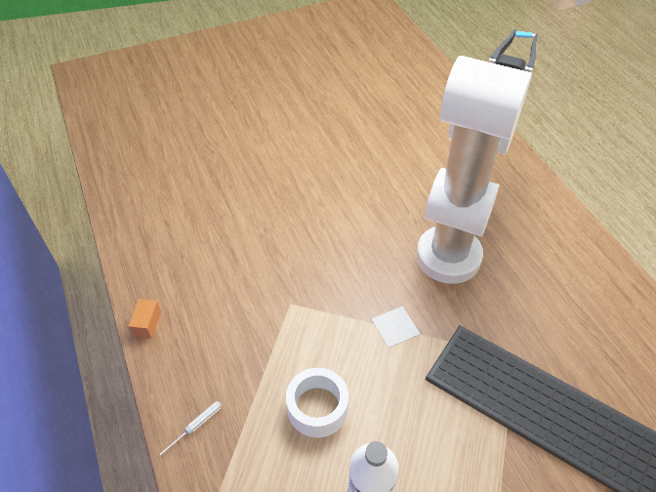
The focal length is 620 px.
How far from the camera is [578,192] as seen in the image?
251.0cm

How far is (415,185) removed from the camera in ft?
4.634

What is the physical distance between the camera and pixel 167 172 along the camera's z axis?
1.442m

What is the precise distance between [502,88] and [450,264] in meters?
0.432

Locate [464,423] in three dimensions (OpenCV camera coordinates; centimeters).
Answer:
(23.2, 30.1, 106.0)

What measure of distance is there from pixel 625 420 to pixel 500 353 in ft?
0.741

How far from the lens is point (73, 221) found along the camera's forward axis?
242.2cm

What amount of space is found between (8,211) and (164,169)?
2.031 feet

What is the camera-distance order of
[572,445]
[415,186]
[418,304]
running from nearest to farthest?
1. [572,445]
2. [418,304]
3. [415,186]

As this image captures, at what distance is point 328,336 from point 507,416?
0.344 m

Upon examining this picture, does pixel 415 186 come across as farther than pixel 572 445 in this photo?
Yes

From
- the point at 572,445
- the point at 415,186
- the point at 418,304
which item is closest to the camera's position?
the point at 572,445

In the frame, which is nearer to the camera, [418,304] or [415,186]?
[418,304]

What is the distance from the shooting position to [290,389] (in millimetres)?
1047

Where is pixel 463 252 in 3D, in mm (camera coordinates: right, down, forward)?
(262, 12, 1209)

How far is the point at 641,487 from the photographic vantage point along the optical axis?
38.40 inches

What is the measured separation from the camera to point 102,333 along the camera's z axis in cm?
210.7

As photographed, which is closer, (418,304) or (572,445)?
(572,445)

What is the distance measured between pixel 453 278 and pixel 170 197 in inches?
25.35

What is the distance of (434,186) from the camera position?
3.655 ft

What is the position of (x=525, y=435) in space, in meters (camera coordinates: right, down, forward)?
(0.328, 0.315, 1.033)

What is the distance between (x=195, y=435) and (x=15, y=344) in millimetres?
596

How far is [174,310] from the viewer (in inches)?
47.42
